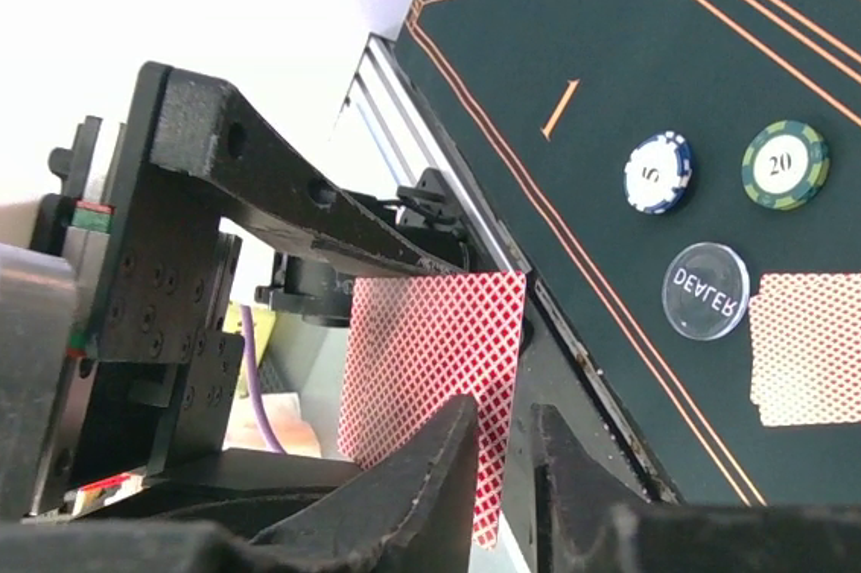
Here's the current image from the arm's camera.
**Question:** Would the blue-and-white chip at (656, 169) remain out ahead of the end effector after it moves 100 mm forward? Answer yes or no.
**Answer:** Yes

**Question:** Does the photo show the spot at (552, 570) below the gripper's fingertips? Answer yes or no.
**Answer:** Yes.

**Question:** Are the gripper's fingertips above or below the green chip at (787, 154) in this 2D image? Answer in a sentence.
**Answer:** In the 2D image, the gripper's fingertips are below the green chip at (787, 154).

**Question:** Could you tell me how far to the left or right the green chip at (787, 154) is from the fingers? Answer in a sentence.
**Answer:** My estimate is 125 mm right.

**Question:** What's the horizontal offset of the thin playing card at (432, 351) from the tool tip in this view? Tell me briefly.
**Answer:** 20 mm left, more or less.

